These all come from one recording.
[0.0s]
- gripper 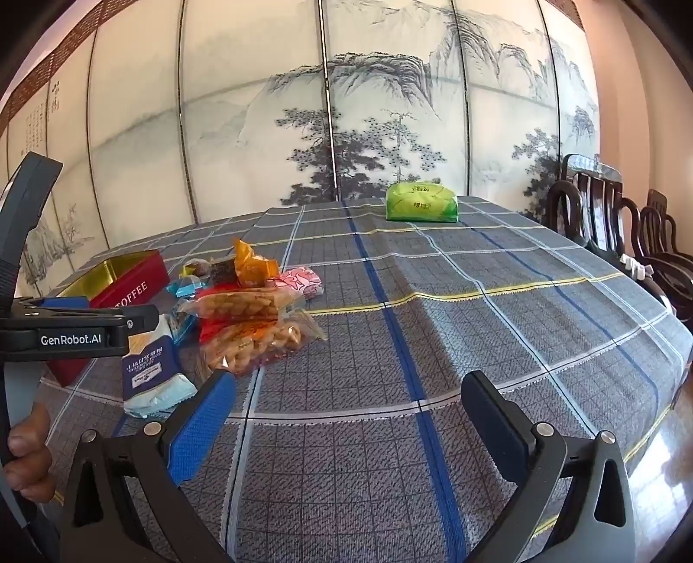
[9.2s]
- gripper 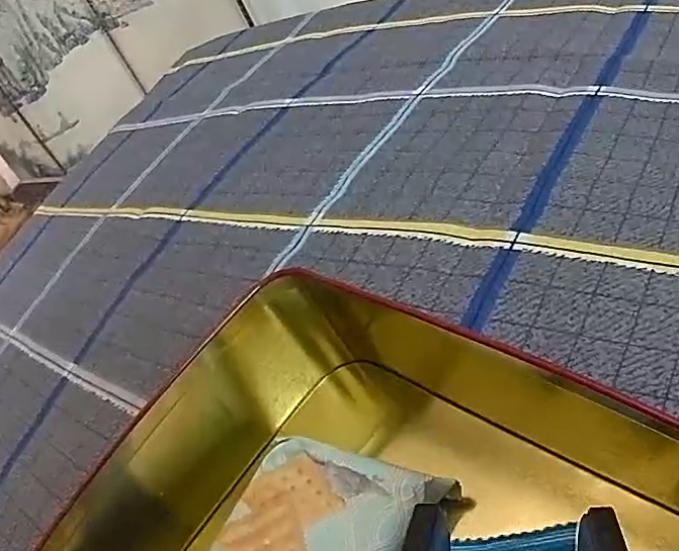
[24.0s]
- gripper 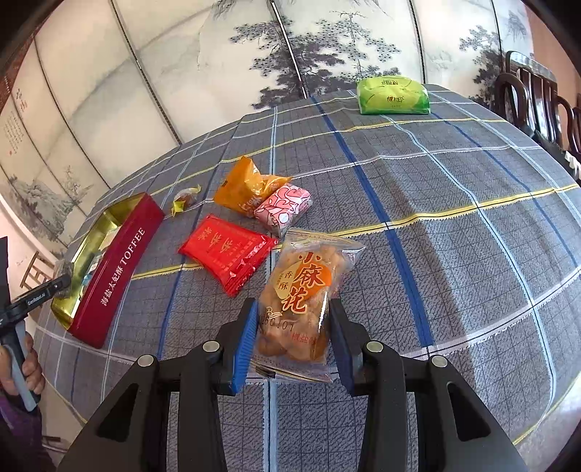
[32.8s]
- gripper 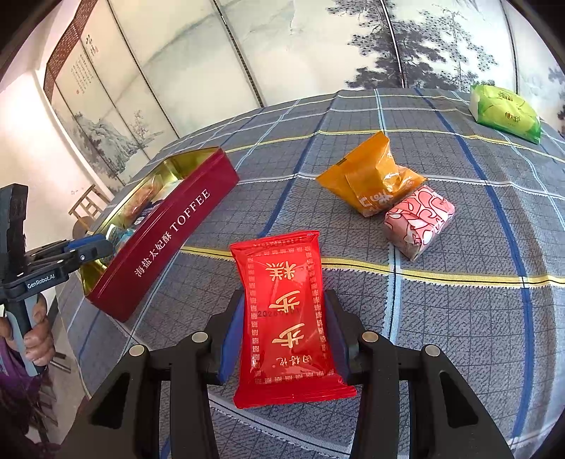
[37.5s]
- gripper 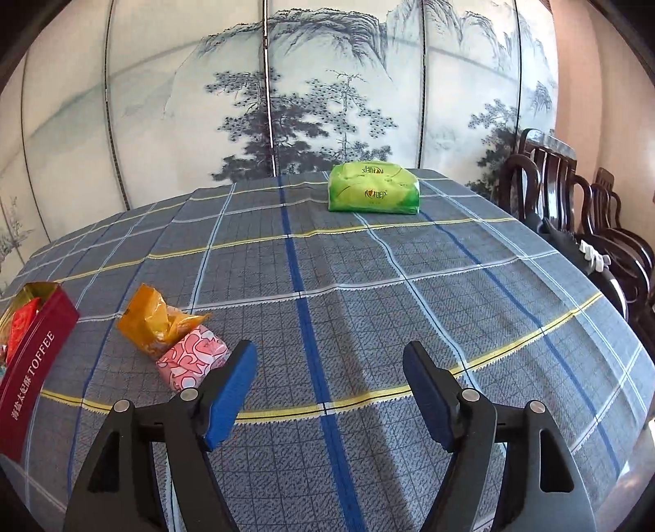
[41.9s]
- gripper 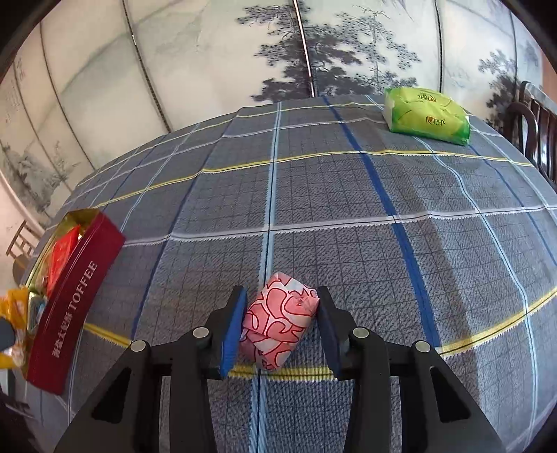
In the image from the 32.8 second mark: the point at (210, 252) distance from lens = 19.7 cm
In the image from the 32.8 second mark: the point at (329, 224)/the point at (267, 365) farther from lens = The point at (329, 224)
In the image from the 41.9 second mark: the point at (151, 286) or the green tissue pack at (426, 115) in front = The point at (151, 286)
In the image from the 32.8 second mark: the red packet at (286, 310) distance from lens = 11.0 cm
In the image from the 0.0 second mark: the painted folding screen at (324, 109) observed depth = 66.7 cm
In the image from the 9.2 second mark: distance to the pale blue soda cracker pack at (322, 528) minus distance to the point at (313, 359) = -4.4 cm
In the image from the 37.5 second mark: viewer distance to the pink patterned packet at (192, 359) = 14.2 cm
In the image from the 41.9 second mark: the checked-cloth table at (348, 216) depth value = 16.9 cm
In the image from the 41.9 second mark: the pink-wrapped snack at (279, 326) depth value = 9.9 cm
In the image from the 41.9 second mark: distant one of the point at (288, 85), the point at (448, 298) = The point at (288, 85)
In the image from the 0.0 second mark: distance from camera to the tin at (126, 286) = 24.8 cm
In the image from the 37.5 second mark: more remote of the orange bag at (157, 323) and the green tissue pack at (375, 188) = The green tissue pack
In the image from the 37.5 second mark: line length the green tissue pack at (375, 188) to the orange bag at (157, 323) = 31.2 cm
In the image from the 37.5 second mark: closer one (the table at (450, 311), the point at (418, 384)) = The point at (418, 384)
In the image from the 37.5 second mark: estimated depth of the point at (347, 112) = 61.2 cm
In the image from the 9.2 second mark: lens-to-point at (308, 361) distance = 20.1 cm
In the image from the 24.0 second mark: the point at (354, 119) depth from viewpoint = 33.9 cm
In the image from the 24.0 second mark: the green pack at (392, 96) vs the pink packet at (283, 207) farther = The green pack
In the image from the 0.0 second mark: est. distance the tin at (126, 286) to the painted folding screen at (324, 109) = 72.3 cm
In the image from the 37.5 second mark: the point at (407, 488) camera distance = 9.7 cm
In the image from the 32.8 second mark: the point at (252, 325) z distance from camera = 10.6 cm
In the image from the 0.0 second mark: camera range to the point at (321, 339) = 20.9 cm
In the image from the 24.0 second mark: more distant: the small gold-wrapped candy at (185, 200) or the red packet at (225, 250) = The small gold-wrapped candy
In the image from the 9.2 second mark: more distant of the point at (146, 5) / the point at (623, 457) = The point at (146, 5)
